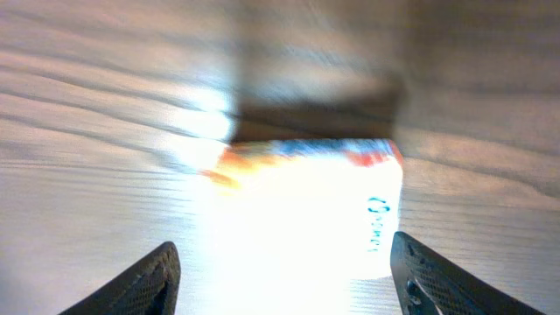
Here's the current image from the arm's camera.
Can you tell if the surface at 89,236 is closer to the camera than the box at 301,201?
No
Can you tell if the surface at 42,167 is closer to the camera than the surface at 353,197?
No
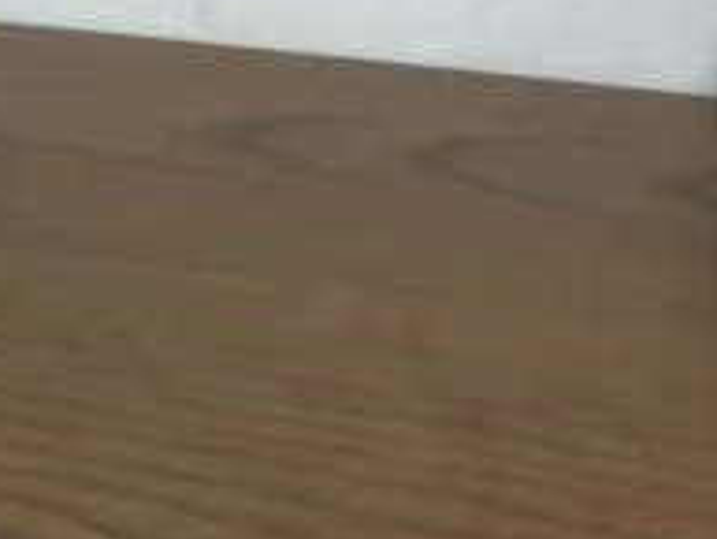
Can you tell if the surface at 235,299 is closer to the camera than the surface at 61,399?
No
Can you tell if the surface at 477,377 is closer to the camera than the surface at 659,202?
Yes
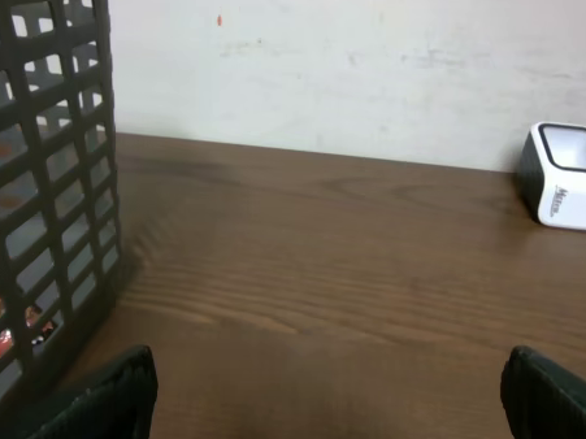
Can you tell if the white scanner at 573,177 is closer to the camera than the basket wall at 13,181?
No
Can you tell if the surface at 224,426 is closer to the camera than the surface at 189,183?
Yes
